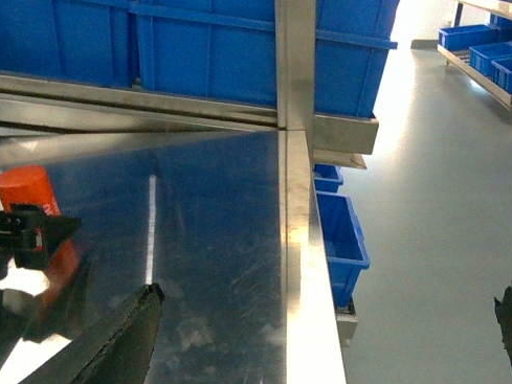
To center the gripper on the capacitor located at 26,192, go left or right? left
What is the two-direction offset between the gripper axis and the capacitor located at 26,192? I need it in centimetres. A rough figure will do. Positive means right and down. (-28, 13)
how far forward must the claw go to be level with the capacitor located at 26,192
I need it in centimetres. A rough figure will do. 28
